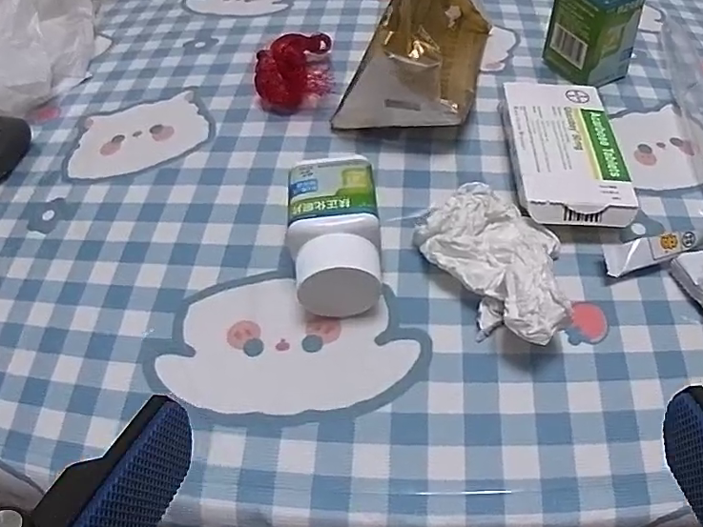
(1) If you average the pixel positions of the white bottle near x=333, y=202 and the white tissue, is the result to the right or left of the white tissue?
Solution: left
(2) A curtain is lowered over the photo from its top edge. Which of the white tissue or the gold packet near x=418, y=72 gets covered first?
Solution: the gold packet
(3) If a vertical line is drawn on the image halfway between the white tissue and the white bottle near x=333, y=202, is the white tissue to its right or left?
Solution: right
